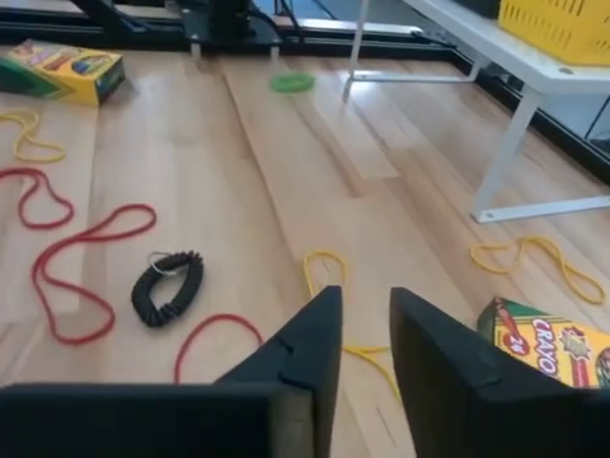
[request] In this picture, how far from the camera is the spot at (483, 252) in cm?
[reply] 33.4 cm.
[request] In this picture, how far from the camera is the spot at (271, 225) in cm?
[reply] 32.8 cm.
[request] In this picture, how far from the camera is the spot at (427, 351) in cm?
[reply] 7.1 cm.
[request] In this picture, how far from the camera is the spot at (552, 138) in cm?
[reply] 51.0 cm.
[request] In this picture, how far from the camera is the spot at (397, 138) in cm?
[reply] 46.3 cm.
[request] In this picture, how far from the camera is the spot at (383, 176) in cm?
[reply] 40.2 cm.
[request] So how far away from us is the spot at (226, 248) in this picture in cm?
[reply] 30.5 cm.
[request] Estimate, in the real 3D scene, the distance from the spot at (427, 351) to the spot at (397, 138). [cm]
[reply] 42.0 cm.
